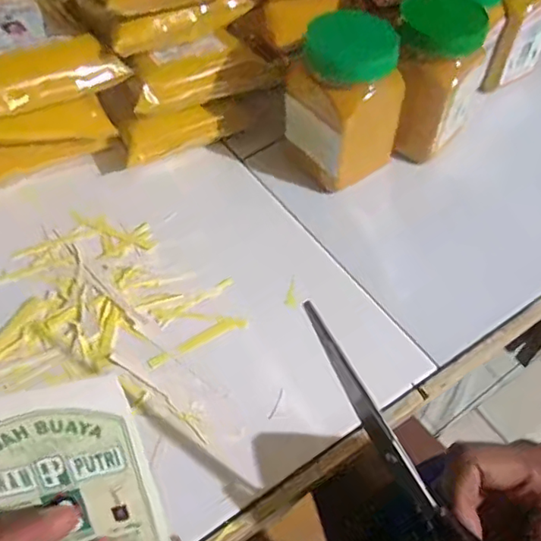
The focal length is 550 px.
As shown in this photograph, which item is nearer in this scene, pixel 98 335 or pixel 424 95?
pixel 98 335

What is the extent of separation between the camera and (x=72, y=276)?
0.384 meters

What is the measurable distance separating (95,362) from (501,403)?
48.17 inches

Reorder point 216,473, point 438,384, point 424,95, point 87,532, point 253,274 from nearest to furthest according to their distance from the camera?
point 87,532 → point 216,473 → point 438,384 → point 253,274 → point 424,95

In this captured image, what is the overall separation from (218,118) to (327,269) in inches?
5.99

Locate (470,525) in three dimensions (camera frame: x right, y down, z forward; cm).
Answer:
(8.9, 11.3, 22.8)

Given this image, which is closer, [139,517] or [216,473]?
[139,517]

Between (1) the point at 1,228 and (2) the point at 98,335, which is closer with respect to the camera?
(2) the point at 98,335

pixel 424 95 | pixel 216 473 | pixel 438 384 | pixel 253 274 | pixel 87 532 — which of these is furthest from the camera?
pixel 424 95

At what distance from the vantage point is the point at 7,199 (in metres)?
0.433

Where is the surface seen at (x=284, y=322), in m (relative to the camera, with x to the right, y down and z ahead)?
(0.010, 0.035, 0.364)

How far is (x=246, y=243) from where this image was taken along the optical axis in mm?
411

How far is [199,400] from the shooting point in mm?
330

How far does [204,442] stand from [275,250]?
152mm

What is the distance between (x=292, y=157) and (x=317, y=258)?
0.099m

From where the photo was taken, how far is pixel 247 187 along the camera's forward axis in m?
0.447

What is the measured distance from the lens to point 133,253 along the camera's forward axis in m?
0.397

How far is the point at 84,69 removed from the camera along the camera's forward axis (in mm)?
402

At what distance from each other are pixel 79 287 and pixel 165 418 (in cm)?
11.4

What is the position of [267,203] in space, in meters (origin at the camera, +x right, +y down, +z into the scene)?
(-0.001, -0.050, 0.435)

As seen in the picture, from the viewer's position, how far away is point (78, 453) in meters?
0.189

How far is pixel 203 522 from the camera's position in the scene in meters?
0.285

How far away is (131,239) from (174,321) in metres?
0.078
